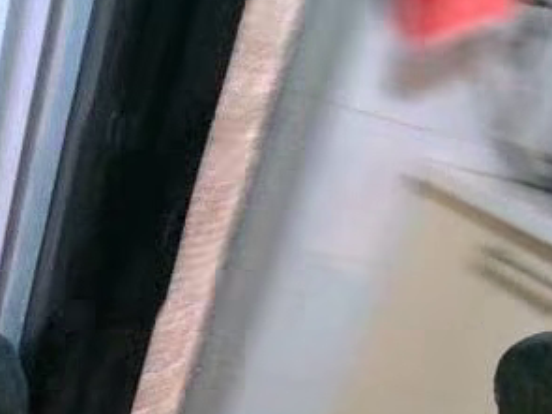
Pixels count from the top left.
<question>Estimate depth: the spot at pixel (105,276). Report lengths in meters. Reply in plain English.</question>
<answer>The camera is separated from the spot at pixel (105,276) by 0.092 m.</answer>
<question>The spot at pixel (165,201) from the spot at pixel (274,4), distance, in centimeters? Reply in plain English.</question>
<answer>The spot at pixel (165,201) and the spot at pixel (274,4) are 2.5 cm apart.</answer>
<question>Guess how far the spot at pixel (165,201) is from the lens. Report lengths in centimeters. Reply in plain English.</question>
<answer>The z-distance from the camera to the spot at pixel (165,201) is 9.0 cm.</answer>
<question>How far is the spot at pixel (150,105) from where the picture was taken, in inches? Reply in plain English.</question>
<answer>The range from the camera to the spot at pixel (150,105) is 3.4 in.</answer>
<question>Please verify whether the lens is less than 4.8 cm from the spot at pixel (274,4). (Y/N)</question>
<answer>N</answer>
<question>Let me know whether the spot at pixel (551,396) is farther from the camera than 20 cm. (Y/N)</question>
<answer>N</answer>
